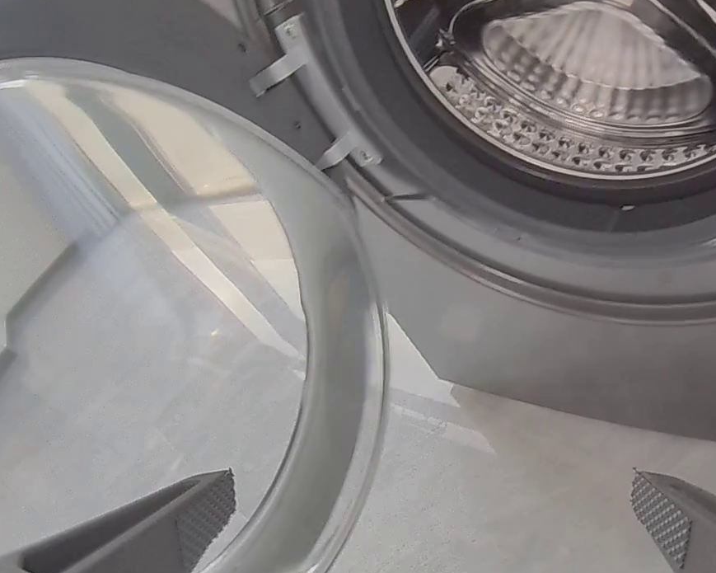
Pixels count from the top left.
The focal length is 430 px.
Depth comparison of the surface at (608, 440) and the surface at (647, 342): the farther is the surface at (608, 440).
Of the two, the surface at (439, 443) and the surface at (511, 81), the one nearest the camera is the surface at (511, 81).
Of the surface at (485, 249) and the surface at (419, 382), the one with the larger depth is the surface at (419, 382).
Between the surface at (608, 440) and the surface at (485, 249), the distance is 31.4 centimetres.
